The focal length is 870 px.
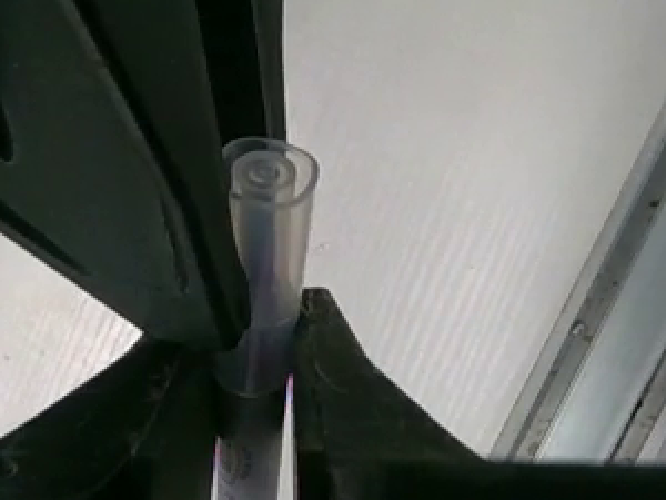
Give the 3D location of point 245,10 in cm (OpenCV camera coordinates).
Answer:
(-1.0, -2.7, 9.6)

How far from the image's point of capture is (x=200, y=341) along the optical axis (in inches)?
4.41

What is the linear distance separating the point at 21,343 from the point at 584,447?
0.662ft

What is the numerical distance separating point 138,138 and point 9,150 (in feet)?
0.060

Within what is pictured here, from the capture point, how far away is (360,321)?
11.54 inches

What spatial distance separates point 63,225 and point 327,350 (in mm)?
36

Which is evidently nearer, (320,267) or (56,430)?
(56,430)

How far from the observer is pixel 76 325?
0.314 metres

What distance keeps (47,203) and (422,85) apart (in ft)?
0.664

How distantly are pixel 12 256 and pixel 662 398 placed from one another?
230 mm

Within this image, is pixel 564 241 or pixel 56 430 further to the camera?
pixel 564 241

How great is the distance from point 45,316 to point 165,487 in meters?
0.243

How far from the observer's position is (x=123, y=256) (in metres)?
0.099

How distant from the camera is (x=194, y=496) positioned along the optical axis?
116mm

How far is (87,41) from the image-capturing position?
0.070 m

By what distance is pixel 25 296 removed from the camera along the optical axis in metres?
0.318

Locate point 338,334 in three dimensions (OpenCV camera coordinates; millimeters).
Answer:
(1, 11, 119)

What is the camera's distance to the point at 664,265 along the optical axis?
10.96 inches

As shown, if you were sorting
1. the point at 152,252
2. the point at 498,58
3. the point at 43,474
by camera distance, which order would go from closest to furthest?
the point at 43,474, the point at 152,252, the point at 498,58

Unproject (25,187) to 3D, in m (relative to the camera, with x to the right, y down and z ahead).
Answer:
(-0.034, -0.007, 0.094)

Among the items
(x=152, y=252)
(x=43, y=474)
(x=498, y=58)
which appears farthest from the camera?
(x=498, y=58)

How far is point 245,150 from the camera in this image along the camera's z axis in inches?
4.19

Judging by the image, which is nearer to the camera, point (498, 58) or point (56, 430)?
point (56, 430)
